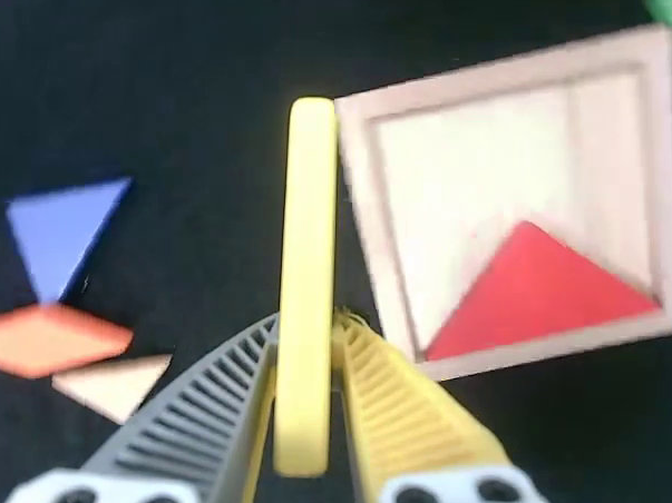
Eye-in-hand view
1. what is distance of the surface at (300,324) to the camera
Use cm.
10.1 centimeters
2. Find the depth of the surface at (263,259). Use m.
0.205 meters
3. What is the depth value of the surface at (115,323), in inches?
8.3 inches
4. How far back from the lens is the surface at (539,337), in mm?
206 millimeters
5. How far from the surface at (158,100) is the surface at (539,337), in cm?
17.6 centimeters
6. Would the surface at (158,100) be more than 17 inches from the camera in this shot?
no
